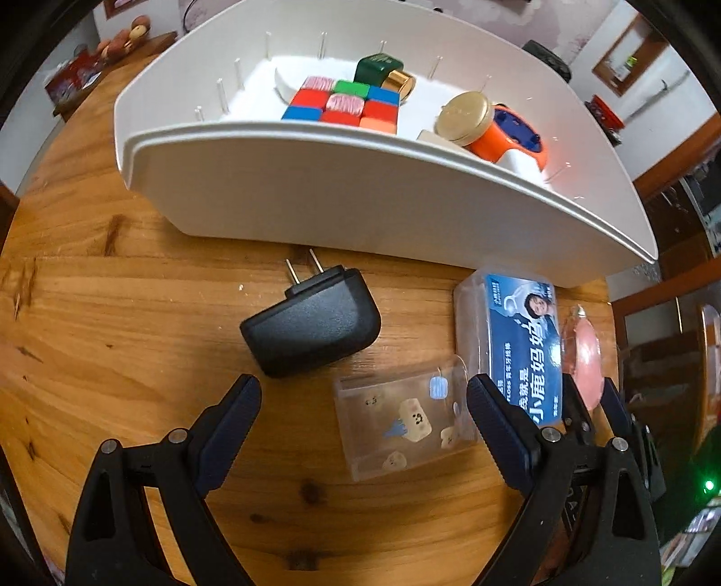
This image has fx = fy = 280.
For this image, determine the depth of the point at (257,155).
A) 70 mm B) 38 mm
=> A)
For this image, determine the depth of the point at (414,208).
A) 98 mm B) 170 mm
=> A)
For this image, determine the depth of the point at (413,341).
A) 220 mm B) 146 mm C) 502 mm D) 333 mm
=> B)
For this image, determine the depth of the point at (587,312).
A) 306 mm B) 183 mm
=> B)
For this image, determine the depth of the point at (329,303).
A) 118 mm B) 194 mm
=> A)
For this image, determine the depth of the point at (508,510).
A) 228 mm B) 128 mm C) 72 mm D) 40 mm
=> B)
